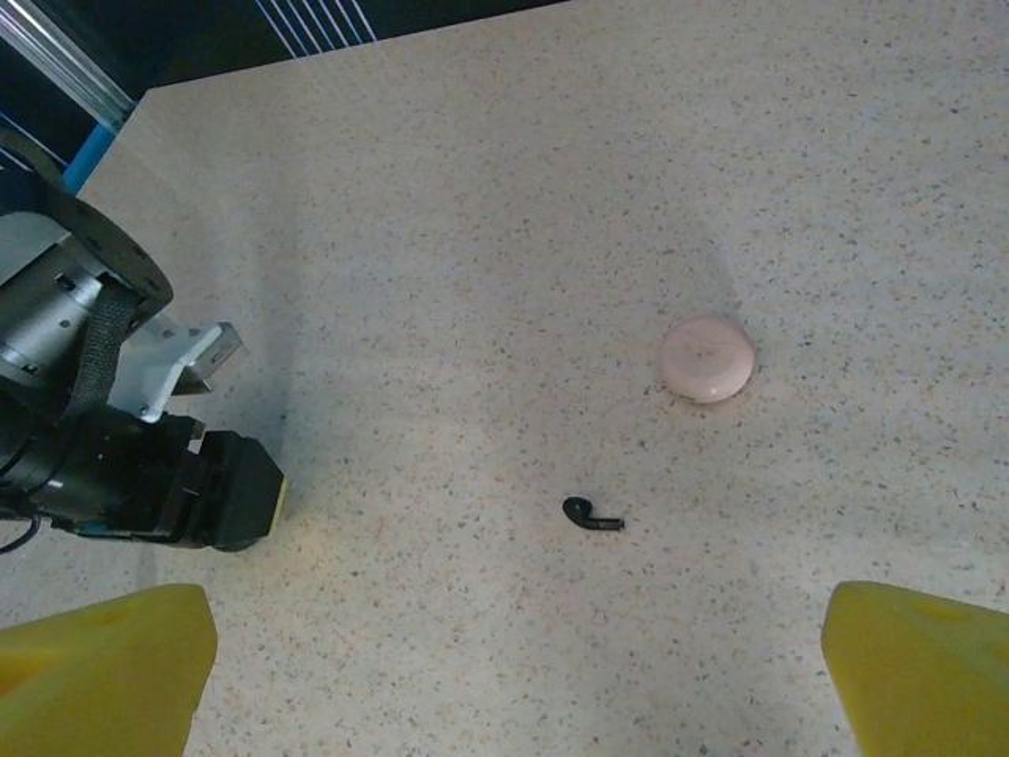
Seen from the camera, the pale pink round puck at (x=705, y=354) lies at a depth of 32.2 cm.
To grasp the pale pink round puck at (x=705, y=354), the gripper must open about 4.8 cm.
